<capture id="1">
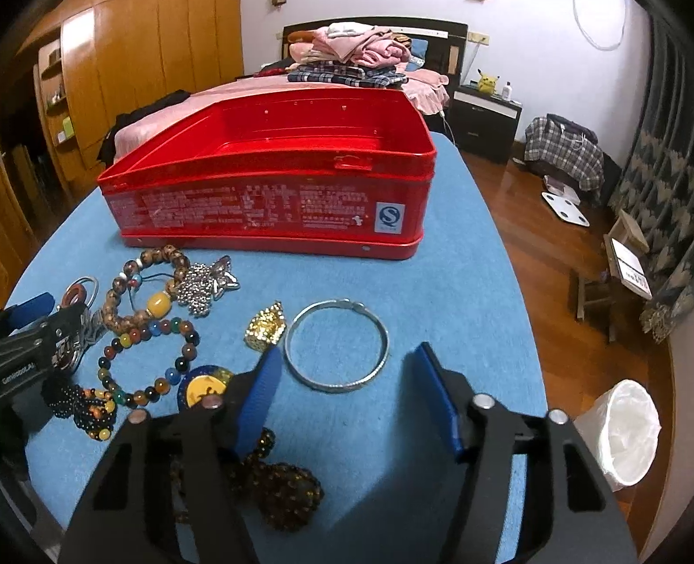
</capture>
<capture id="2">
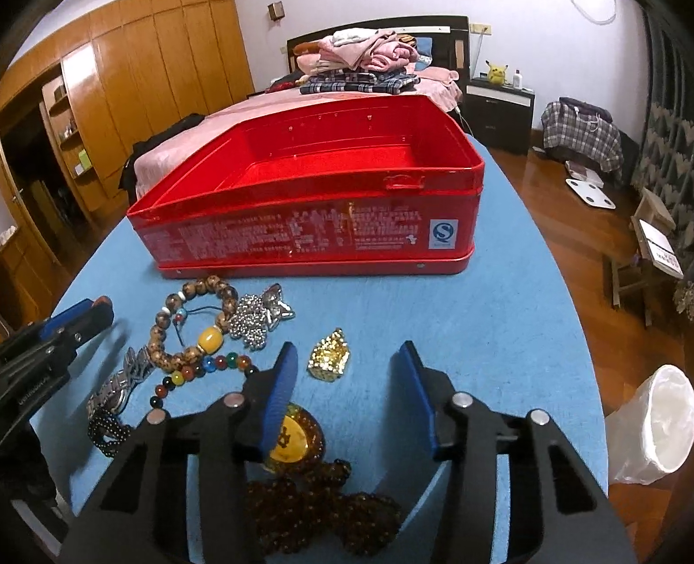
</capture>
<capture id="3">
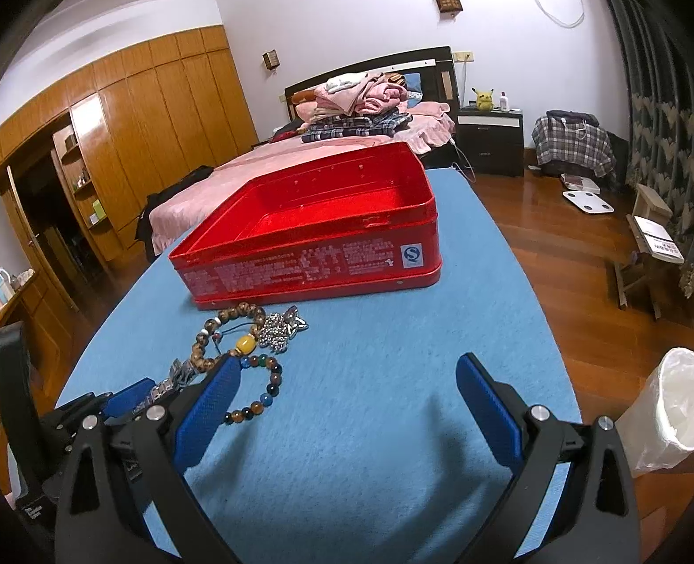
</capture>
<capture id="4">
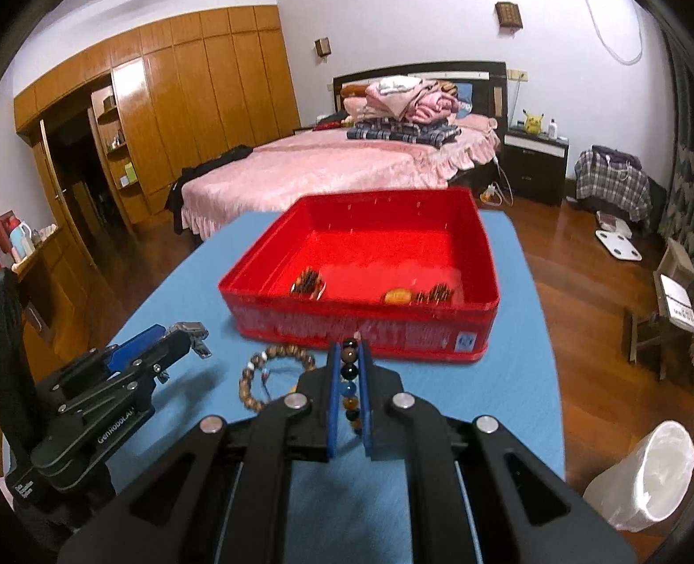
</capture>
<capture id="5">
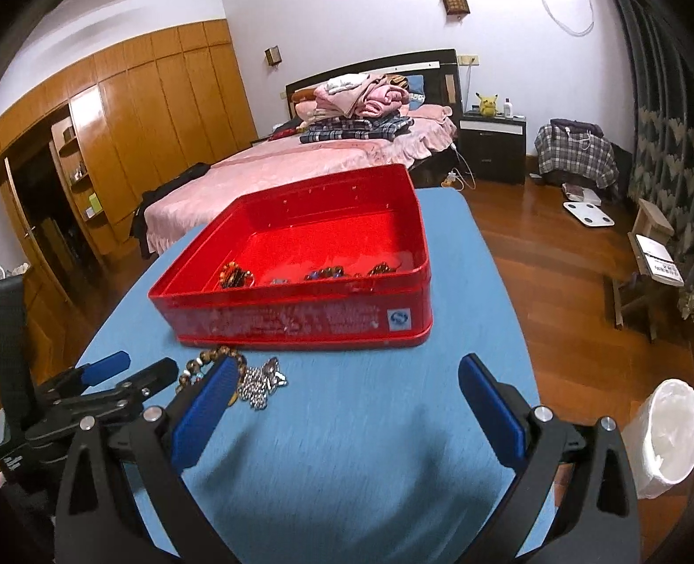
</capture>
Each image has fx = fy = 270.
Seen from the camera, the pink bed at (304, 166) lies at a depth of 97cm.
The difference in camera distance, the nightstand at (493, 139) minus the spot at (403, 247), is 117cm.
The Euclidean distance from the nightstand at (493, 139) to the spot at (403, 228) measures 173cm.
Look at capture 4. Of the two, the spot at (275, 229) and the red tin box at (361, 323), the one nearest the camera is the red tin box at (361, 323).
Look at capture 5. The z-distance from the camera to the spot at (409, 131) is 135cm.
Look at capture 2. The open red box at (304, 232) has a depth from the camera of 15cm.
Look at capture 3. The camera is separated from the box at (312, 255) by 20cm.
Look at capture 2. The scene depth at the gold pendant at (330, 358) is 13cm.
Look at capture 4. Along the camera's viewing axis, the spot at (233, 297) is 24cm out.
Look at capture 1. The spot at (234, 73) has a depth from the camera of 254cm.
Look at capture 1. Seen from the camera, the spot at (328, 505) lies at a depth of 8cm.
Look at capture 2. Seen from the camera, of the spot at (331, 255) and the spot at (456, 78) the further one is the spot at (456, 78).
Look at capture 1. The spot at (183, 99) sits 128cm from the camera.
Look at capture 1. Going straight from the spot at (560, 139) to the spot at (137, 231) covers 216cm.
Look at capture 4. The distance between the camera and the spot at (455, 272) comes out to 31cm.
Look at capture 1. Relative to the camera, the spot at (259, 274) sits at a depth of 16cm.
